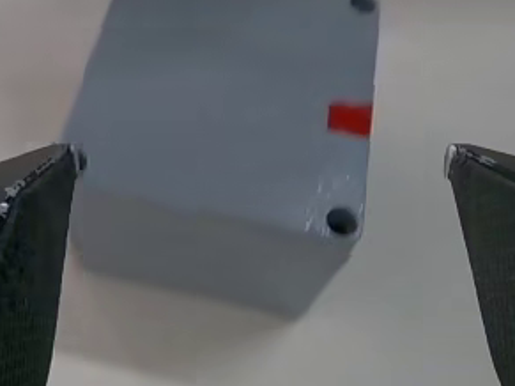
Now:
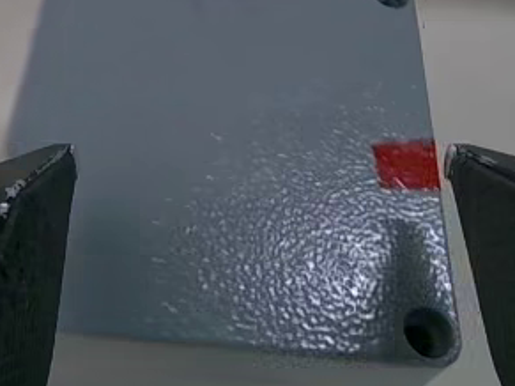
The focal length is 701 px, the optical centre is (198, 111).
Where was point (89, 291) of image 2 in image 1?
[127, 173]
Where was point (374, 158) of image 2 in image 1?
[328, 114]
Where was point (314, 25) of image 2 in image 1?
[303, 22]
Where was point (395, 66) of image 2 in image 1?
[356, 56]
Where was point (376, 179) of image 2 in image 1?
[326, 128]
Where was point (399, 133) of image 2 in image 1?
[349, 97]
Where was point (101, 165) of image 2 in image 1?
[144, 98]
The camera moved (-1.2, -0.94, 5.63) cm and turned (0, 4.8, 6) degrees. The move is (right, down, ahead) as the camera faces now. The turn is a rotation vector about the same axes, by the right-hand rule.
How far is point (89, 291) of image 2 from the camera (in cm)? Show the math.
Same point in image 1: (127, 173)
Lens distortion: small
Corrected for the turn = (127, 173) rotated by (0, -4.8, -6) degrees = (74, 184)
Shift in y = 184 − 291 = -107 px
Pixels from centre = 184 − 111 = 73 px
Depth = (focal length × move down − pixels from centre × move ahead) / shift = (701 × (-0.94) − 73 × 5.63) / (-107) = (-658.94 − 410.99) / (-107) = -1069.93 / (-107) = 10.0 cm
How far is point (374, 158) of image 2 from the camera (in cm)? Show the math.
Same point in image 1: (328, 114)
Lens distortion: small
Corrected for the turn = (328, 114) rotated by (0, -4.8, -6) degrees = (268, 104)
Shift in x = 268 − 374 = -106 px
Pixels from centre = 268 − 198 = 70 px
Depth = (focal length × move right − pixels from centre × move ahead) / shift = (701 × (-1.2) − 70 × 5.63) / (-106) = (-841.2 − 394.1) / (-106) = -1235.3 / (-106) = 11.7 cm
